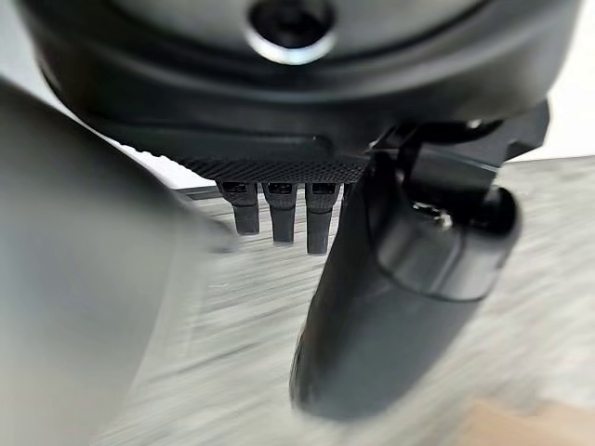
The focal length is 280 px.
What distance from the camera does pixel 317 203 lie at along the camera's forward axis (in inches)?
5.36

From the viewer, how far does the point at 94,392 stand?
0.099 metres

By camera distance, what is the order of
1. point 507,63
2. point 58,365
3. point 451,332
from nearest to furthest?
point 507,63 → point 451,332 → point 58,365

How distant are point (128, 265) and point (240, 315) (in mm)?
575

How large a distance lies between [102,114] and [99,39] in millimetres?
18

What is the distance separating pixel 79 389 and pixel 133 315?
0.027 m

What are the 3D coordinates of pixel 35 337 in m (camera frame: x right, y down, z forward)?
(-0.084, 0.032, 0.086)

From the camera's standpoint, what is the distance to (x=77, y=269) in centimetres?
9.4

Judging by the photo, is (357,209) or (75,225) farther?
(75,225)

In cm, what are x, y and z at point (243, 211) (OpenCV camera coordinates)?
(-3.6, -1.1, 15.0)

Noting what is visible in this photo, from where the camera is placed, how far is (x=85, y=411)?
97mm

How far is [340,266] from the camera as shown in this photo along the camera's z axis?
0.223ft

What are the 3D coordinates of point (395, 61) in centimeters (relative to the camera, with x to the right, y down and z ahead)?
(1.4, -2.8, 4.6)

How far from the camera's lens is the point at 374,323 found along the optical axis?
0.065 metres

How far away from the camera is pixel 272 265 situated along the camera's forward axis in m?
0.684

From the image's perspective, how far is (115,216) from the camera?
0.341ft

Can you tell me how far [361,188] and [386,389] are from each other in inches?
2.24

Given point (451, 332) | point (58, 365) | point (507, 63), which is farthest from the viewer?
point (58, 365)

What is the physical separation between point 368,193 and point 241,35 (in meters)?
0.036

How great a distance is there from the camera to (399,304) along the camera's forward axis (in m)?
0.060

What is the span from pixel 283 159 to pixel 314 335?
50 millimetres

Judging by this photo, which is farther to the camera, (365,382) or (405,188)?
(365,382)
